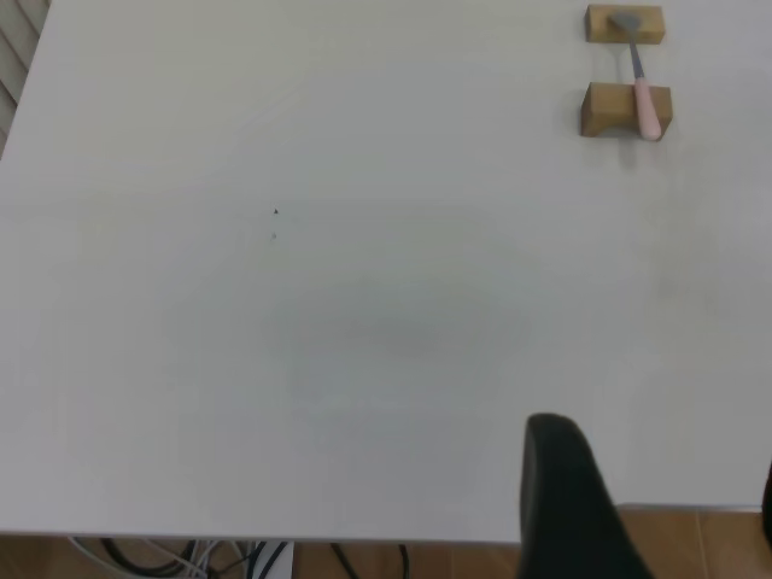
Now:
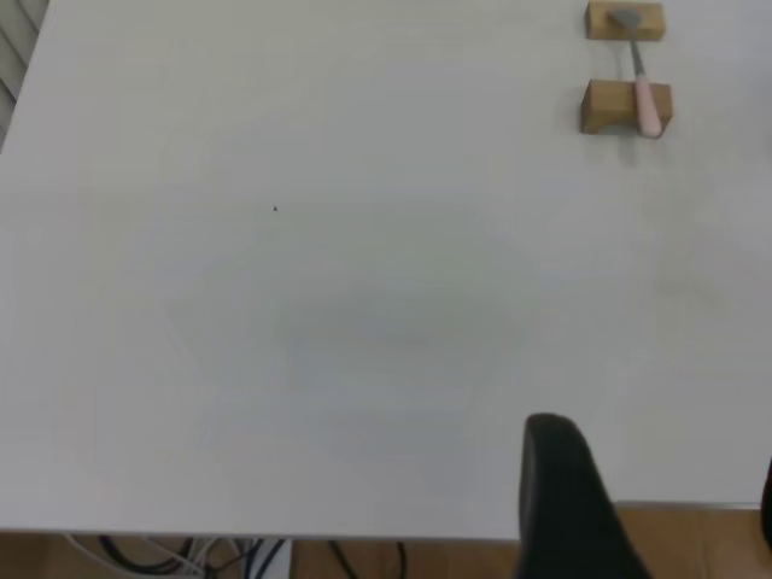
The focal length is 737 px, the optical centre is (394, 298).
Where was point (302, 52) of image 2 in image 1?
[302, 55]
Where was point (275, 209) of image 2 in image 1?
[276, 211]
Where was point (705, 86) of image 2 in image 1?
[705, 88]
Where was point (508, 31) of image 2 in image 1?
[508, 34]
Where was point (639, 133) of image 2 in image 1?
[639, 136]
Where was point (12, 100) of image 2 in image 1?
[13, 103]
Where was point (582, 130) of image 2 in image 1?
[582, 133]
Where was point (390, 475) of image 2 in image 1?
[389, 478]
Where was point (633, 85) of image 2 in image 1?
[633, 87]
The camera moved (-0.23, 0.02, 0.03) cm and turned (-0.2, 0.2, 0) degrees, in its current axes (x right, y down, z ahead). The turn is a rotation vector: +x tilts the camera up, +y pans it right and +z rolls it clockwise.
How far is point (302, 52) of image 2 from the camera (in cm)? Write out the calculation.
Same point in image 1: (302, 55)
Lens distortion: small
Corrected for the turn = (302, 55) rotated by (0.2, -0.2, 0) degrees = (299, 52)
Disparity in x = 299 - 302 = -3 px, too small to triangulate
Depth by eye ~ 61.3 cm
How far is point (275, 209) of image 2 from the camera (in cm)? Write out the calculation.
Same point in image 1: (276, 211)
Lens distortion: small
Corrected for the turn = (276, 211) rotated by (0.2, -0.2, 0) degrees = (273, 208)
Disparity in x = 273 - 275 = -2 px, too small to triangulate
Depth by eye ~ 54.6 cm
